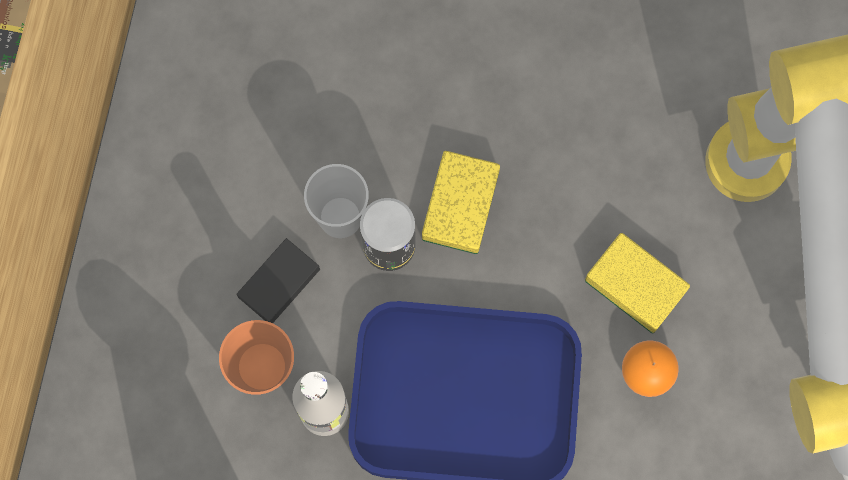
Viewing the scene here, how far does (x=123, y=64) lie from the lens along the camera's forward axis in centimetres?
233.2

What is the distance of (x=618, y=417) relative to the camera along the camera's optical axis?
7.327ft

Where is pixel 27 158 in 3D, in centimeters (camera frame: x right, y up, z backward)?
(-44.2, 9.1, -202.2)

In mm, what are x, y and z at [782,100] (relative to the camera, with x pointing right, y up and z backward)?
(375, 146, -1897)

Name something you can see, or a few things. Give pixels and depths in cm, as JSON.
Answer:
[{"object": "box", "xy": [278, 281], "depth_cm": 224.1}, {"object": "can", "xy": [388, 234], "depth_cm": 215.8}]

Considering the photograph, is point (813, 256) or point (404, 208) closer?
point (813, 256)

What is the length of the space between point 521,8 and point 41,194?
26.22 inches

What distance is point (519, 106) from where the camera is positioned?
2.32 metres

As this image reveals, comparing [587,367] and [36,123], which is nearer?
[36,123]

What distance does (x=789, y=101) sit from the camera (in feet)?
6.14

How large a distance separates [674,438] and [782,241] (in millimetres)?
286

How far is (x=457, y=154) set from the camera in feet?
7.46

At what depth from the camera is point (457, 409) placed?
7.323 ft

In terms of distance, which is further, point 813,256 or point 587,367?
point 587,367

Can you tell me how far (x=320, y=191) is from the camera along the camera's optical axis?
2.24m

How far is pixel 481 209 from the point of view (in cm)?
225.7

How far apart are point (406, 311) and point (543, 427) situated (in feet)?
0.73

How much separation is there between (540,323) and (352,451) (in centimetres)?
28.3
